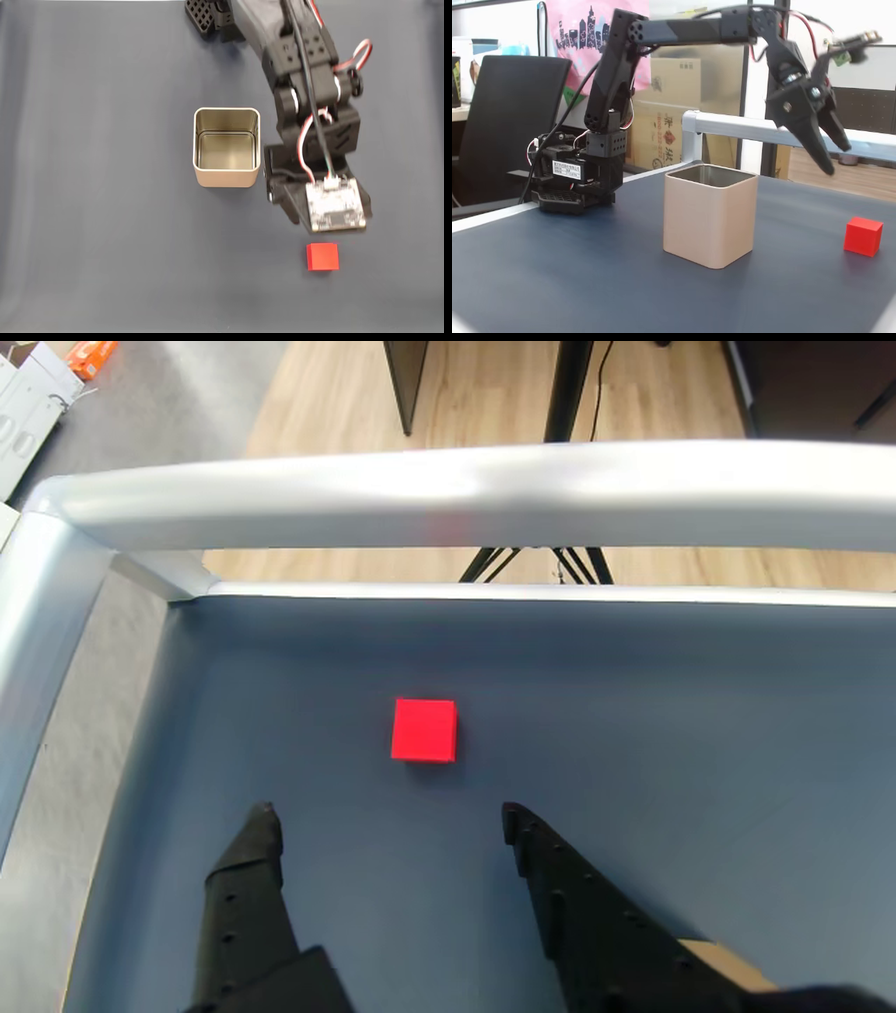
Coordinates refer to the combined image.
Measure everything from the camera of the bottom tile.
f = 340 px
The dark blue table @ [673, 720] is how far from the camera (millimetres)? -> 161 millimetres
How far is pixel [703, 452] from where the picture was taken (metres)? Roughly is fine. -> 0.10 metres
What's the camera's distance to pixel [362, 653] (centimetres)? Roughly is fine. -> 18 centimetres
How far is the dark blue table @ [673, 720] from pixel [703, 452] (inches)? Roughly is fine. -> 4 inches
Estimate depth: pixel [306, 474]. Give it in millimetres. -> 118 millimetres
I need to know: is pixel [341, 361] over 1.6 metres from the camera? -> no
